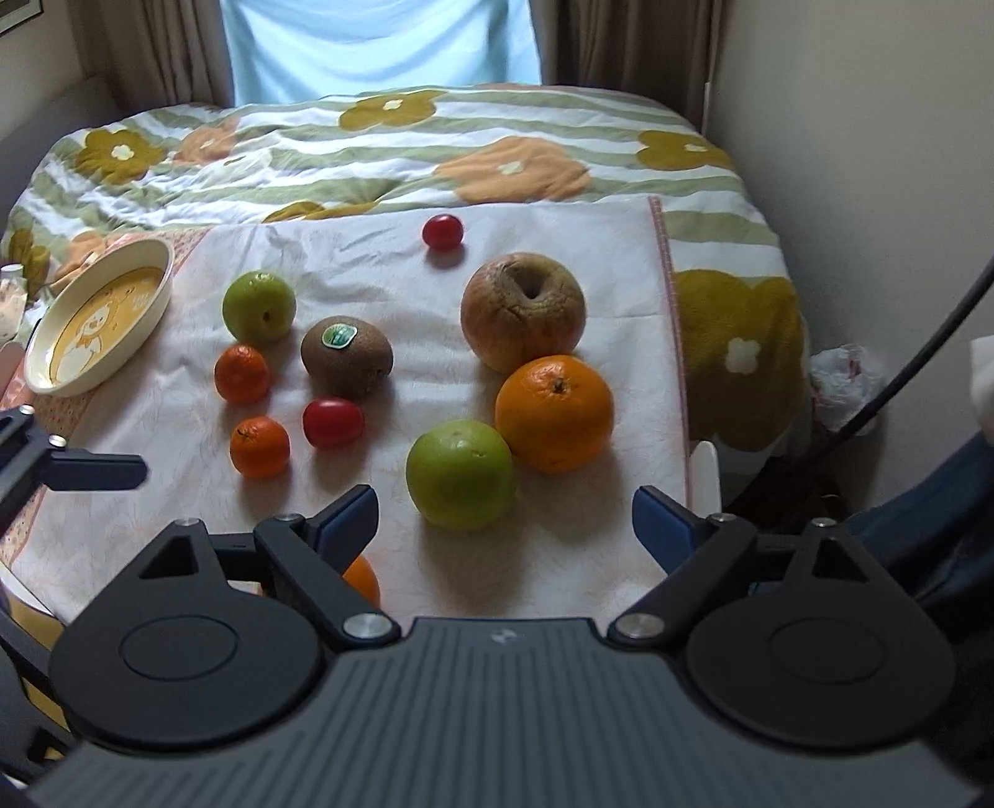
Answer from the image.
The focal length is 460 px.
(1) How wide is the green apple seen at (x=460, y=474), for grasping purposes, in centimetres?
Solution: Approximately 5.1 cm.
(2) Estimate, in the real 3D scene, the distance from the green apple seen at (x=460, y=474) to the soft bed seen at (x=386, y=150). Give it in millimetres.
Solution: Approximately 886 mm.
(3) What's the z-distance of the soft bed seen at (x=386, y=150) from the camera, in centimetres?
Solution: Approximately 87.3 cm.
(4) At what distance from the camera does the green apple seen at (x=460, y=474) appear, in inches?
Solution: Approximately 7.9 in.
